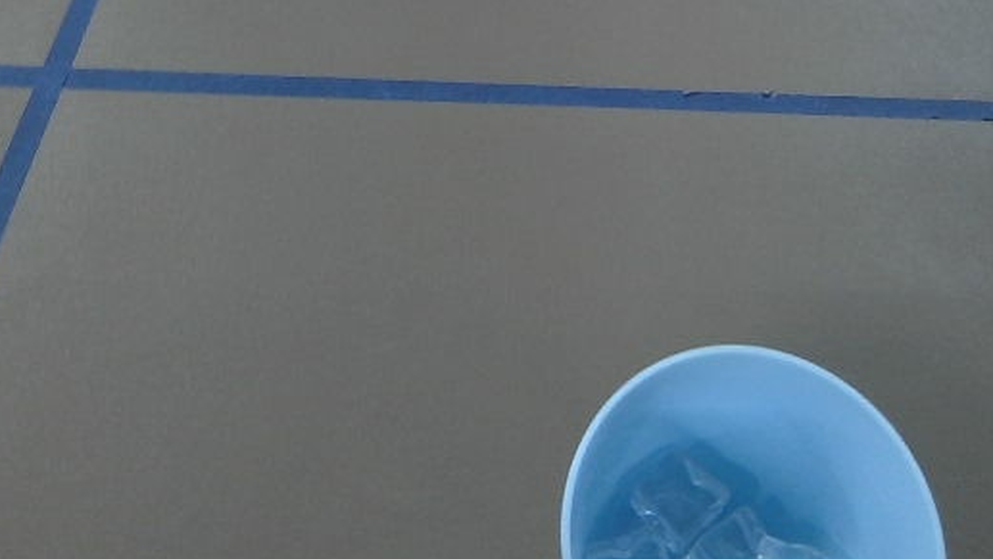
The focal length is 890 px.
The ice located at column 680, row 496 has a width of 2.1 cm.
